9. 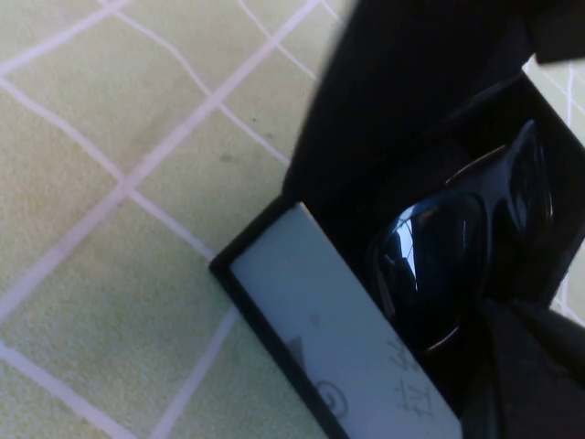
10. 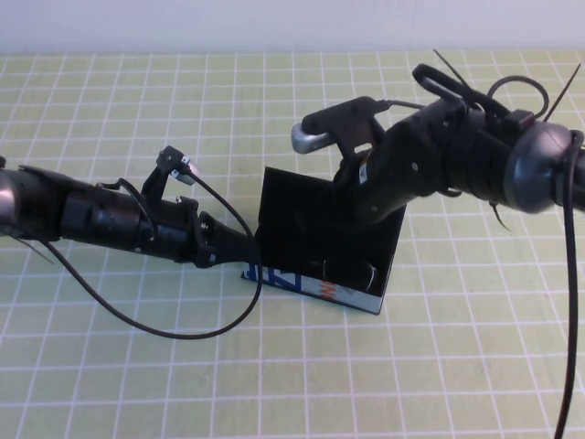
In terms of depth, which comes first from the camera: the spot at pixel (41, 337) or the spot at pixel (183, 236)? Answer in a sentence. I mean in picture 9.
The spot at pixel (41, 337) is closest.
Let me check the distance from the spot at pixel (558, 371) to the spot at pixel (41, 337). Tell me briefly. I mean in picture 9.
Just about 9.1 cm.
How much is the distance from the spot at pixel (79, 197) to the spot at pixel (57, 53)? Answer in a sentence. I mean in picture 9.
My estimate is 4.3 cm.
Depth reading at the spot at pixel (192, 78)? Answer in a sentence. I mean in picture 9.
The depth is 16.7 cm.
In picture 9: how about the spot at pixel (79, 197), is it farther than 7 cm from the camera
Yes.
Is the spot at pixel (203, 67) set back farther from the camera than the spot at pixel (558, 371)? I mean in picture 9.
Yes.
